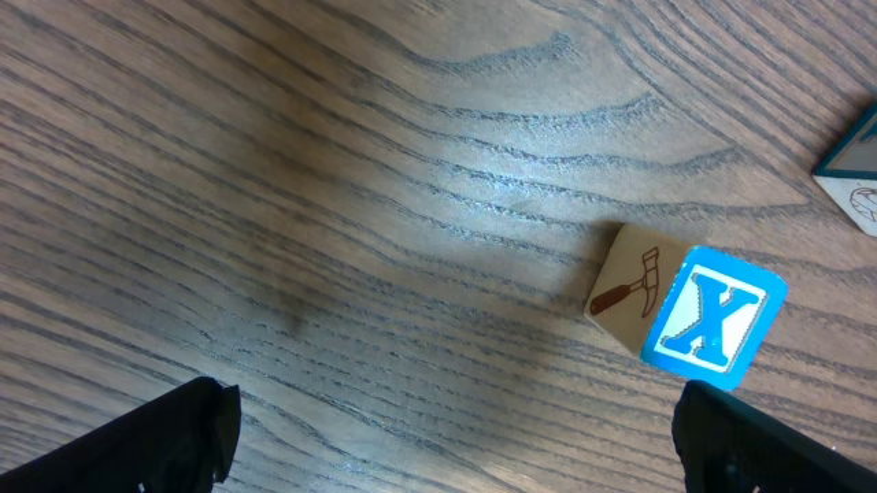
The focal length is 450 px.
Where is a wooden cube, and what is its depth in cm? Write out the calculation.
Pixel: (687, 303)
Edges: (658, 365), (707, 248)
Size in the image = √((707 − 658)² + (365 − 248)²) = 127 px
Physical size ≈ 3.0 cm
Distance = focal length × physical size ÷ size in the image = 450 × 3.0 ÷ 127 = 10.6 cm
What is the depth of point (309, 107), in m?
0.114
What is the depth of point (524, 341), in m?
0.136
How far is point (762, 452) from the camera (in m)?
0.066
